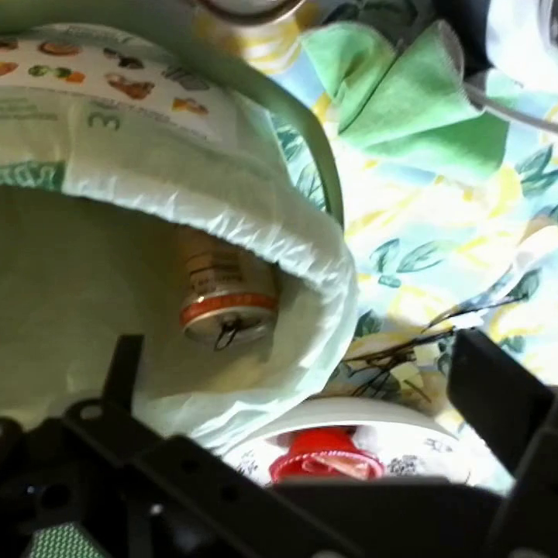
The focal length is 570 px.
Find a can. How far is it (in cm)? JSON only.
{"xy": [231, 299], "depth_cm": 29.5}
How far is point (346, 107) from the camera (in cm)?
39.1
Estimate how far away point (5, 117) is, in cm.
21.8
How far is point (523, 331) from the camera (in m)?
0.603
